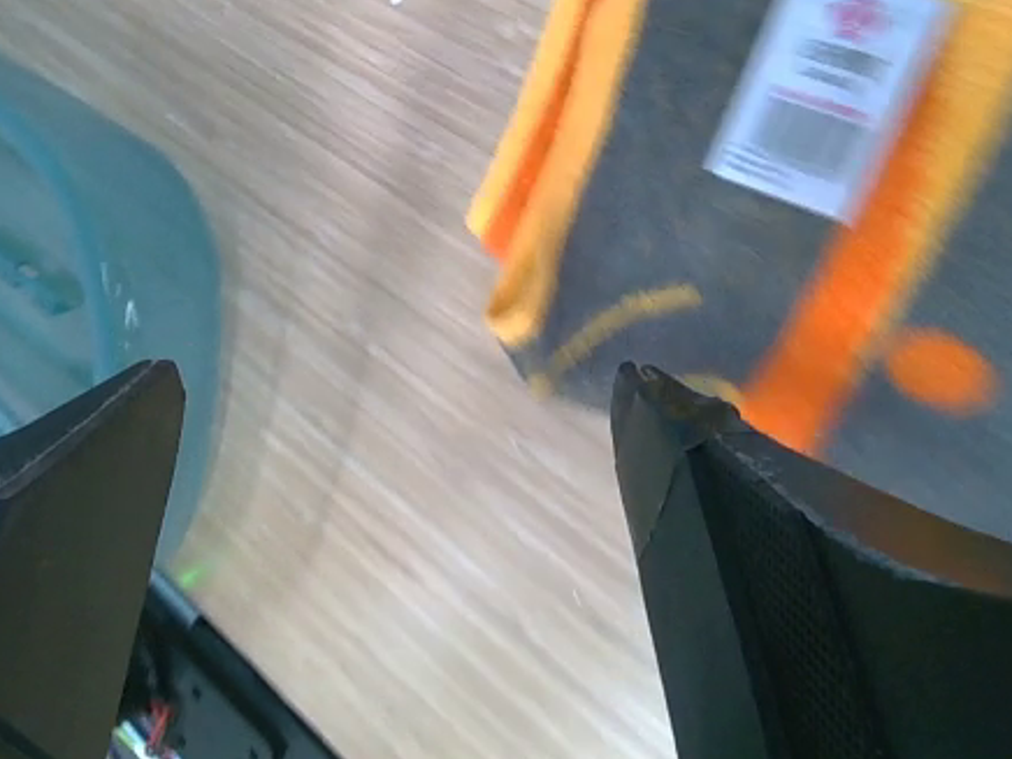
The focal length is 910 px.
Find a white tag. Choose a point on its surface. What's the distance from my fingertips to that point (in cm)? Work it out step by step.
Where the fingertips would meet: at (392, 380), depth: about 14.9 cm
White tag: at (848, 45), depth: about 18.3 cm
Ahead = object depth - fingertip depth = 18.3 - 14.9 = 3.4 cm
Right of the fingertips: about 9.2 cm
Down from the fingertips: about -6.4 cm
Straight-line distance = sqrt(ahead^2 + right^2 + down^2) = sqrt(3.4^2 + 9.2^2 + (-6.4)^2) = 11.7 cm
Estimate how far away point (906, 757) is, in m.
0.066
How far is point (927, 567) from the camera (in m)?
0.066
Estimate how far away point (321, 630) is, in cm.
37.0
